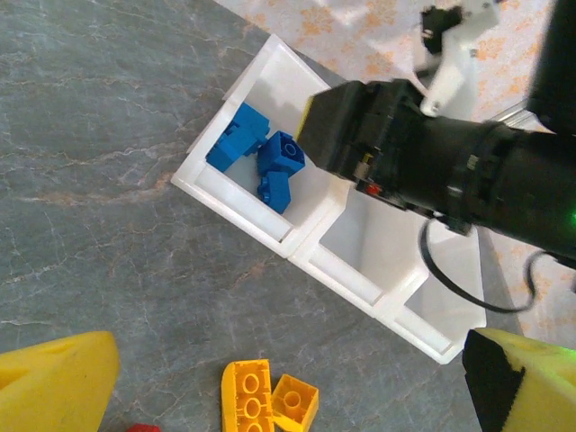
Operator: How much left-right adjustment before the fingers are lined up with the yellow lego seen at column 247, row 389?
Robot: left 30mm
Operator: What's the distance from my viewpoint to the yellow lego seen at column 247, row 389?
Robot: ~259mm
Operator: in my own camera frame should I move up or down so I'm pointing straight at the yellow lego seen at column 247, row 389
Robot: down
